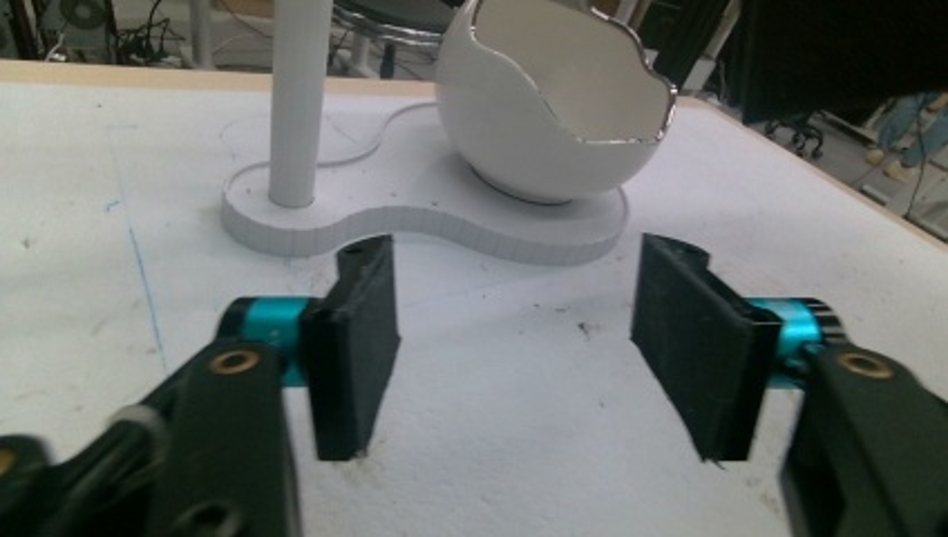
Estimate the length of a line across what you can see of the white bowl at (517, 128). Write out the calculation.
True span ≈ 12.3 cm
Edges: (439, 57), (656, 146)
Apparent span = sqrt((656 - 439)^2 + (146 - 57)^2) = 235 px
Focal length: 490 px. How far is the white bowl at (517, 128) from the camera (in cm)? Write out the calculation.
Distance = focal length * true span / apparent span = 490 * 12.3 / 235 = 25.6 cm
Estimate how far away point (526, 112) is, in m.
0.230
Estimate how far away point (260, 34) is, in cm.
207.0
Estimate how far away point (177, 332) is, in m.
0.171
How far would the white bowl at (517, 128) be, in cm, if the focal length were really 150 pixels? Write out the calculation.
Distance = focal length * true span / apparent span = 150 * 12.3 / 235 = 7.9 cm
